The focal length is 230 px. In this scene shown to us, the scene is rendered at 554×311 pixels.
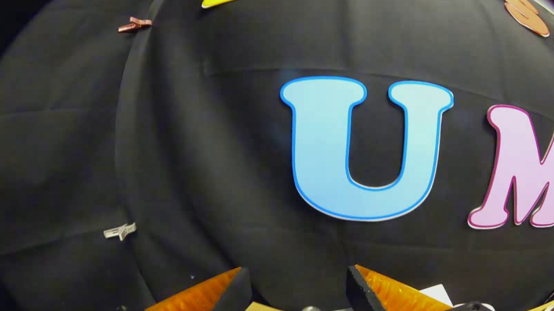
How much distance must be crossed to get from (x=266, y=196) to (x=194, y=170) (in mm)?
186

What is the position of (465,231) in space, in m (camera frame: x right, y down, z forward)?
(0.376, 0.163, 0.297)

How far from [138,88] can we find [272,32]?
406 millimetres

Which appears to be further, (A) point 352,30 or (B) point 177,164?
(B) point 177,164

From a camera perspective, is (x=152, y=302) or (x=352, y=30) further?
(x=152, y=302)

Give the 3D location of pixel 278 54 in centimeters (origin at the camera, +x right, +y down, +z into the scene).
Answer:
(0.0, -24.7, 43.3)

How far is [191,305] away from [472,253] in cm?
51.6

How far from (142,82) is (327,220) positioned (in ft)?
2.090

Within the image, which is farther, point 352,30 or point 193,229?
point 193,229

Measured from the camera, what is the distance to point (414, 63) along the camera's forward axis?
0.335m

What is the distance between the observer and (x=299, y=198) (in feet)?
1.407

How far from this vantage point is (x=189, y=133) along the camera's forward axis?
0.491m

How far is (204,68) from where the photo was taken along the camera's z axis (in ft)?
1.611

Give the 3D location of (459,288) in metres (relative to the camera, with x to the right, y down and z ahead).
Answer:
(0.414, 0.334, 0.282)

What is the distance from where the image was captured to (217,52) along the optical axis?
1.587 ft

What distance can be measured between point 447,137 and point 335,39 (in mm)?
310

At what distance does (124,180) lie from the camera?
0.534 m

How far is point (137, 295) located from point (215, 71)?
0.808 metres

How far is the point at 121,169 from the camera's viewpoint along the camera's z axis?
0.531 m

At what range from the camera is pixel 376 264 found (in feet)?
1.213

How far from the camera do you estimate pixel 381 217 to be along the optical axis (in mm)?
366
